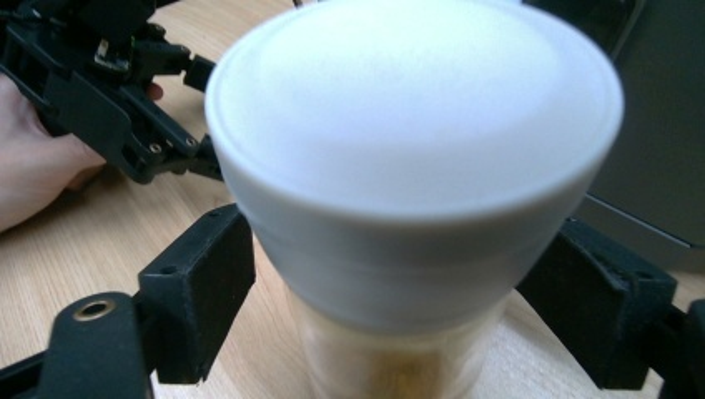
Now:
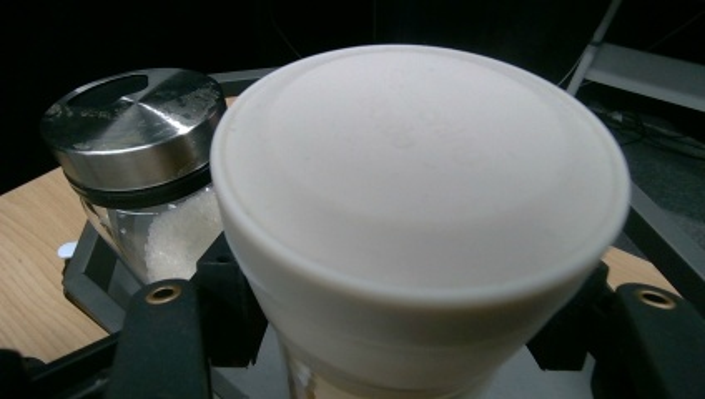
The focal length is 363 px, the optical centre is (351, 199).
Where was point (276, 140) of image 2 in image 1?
moved
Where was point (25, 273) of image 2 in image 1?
[210, 40]
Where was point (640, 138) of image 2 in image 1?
out of view
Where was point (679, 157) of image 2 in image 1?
out of view
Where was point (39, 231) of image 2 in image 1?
[215, 18]
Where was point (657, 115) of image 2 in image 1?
out of view
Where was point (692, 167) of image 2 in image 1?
out of view
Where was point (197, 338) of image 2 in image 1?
on the gripper
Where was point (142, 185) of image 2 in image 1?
out of view
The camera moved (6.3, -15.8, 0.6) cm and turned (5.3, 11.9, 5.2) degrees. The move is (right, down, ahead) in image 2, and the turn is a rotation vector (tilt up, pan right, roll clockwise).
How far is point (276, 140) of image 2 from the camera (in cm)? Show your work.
In image 1: it moved, so can't triangulate
Depth by eye: about 5.8 cm
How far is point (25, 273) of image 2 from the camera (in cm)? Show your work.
In image 1: (210, 40)
Lens distortion: small
Without the rotation = (210, 40) rotated by (-5.3, -11.9, -5.2) degrees = (107, 81)
Parallax in y = 81 - 273 = -192 px
Pixels from centre = 81 - 199 = -118 px
Depth = (focal length * move down - pixels from centre * move ahead) / parallax = (363 * (-15.8) - (-118) * 0.6) / (-192) = (-5735.4 - (-70.8)) / (-192) = -5664.6 / (-192) = 29.5 cm
